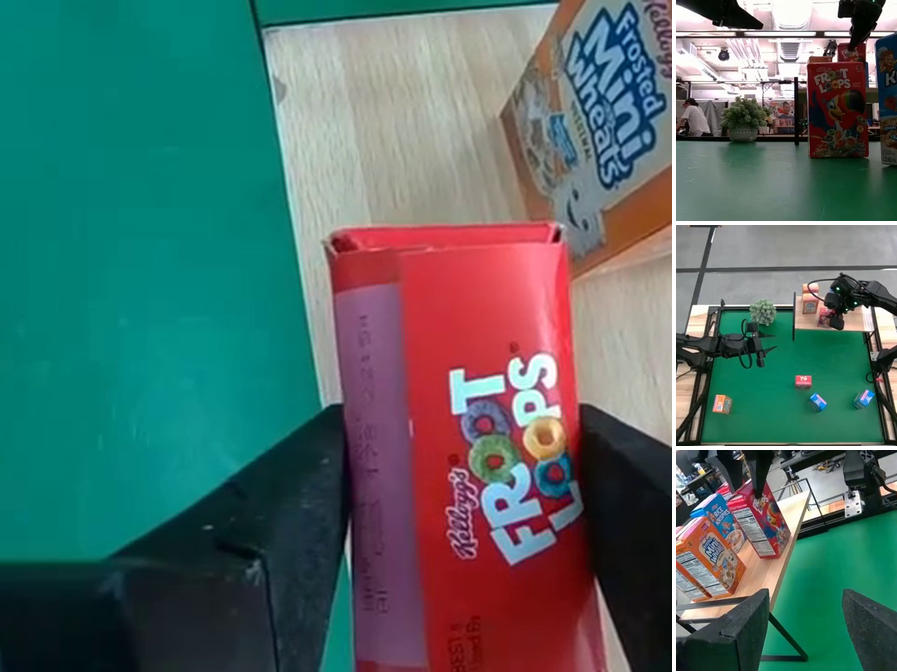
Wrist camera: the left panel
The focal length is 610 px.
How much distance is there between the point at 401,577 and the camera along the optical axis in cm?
8.7

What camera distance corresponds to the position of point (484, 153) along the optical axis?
229mm

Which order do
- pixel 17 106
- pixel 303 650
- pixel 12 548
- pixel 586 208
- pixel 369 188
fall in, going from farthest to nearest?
pixel 17 106 → pixel 12 548 → pixel 369 188 → pixel 586 208 → pixel 303 650

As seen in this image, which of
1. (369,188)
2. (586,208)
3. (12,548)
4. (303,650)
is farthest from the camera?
(12,548)

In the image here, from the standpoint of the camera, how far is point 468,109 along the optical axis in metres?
0.231

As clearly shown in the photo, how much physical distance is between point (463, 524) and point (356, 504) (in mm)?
17

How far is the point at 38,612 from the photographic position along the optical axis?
38 mm

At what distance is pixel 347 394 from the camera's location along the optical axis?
95 mm

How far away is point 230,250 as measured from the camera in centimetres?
37.6

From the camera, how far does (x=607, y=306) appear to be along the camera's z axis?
0.223m

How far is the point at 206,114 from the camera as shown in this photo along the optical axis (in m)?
0.386

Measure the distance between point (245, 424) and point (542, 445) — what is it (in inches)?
11.47

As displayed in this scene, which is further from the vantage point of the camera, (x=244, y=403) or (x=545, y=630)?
(x=244, y=403)

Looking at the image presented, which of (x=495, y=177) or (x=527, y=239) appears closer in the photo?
(x=527, y=239)

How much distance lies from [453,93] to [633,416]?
0.461 feet

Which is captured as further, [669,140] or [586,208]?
[586,208]

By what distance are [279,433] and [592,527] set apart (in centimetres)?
28.4

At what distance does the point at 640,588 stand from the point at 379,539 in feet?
0.118

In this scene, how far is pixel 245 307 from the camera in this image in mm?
372

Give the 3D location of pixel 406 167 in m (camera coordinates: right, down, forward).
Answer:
(0.026, -0.063, 0.229)

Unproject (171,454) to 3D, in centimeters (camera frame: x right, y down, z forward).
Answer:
(-9.1, 6.7, 36.1)

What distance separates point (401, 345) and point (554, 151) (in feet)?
0.432

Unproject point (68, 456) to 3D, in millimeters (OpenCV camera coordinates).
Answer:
(-146, 67, 361)
